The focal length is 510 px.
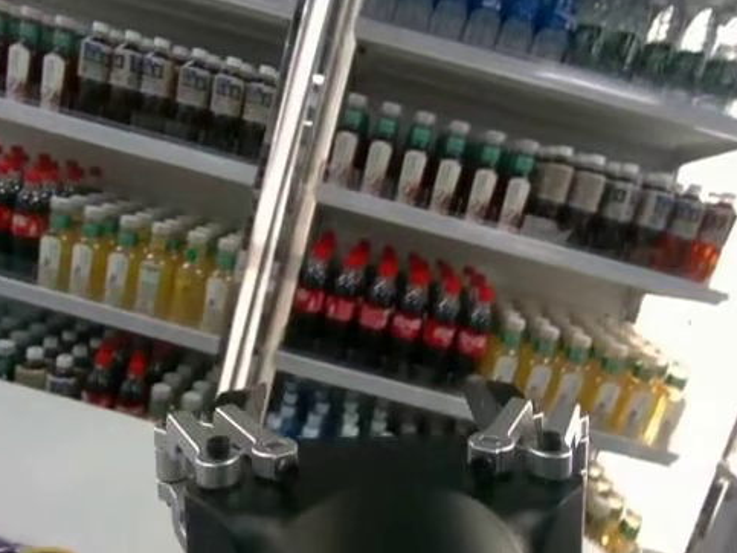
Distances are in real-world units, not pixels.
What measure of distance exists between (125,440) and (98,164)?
3.669 ft

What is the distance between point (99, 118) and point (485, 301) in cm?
89.5

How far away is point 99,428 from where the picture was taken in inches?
19.11

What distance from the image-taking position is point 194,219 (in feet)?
3.91

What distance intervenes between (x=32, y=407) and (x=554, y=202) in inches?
37.73

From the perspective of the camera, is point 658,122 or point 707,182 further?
point 707,182

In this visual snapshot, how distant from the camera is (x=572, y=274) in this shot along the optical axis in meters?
1.39

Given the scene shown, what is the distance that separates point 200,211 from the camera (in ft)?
4.51

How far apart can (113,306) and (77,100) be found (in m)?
0.44

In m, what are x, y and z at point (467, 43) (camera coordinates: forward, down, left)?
(1.062, -0.484, -0.205)

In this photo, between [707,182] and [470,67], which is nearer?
[470,67]

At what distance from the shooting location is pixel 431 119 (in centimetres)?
104.7

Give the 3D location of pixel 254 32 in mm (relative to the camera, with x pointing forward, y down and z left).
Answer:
(1208, -583, 276)

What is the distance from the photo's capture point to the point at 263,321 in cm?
95.7

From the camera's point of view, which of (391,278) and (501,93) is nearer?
(391,278)

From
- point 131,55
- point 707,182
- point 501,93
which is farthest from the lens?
point 707,182

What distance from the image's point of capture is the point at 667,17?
1.04 meters

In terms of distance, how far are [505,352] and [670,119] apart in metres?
0.57

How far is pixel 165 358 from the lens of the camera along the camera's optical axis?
1188mm

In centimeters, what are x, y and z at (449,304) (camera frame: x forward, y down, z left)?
(104.9, 5.9, -16.5)

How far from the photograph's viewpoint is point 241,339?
931mm

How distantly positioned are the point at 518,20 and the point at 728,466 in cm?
93.8

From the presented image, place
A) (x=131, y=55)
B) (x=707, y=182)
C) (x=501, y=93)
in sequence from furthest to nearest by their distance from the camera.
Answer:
(x=707, y=182), (x=501, y=93), (x=131, y=55)
